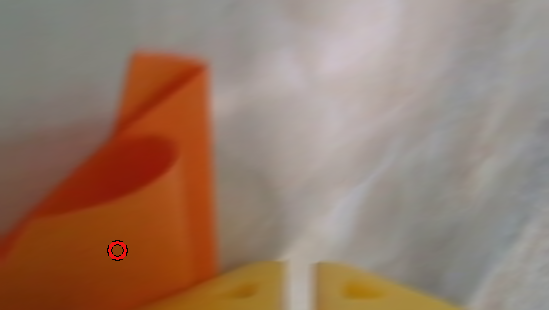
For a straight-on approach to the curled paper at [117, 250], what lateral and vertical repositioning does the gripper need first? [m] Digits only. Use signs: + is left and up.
[0.021, 0.025]

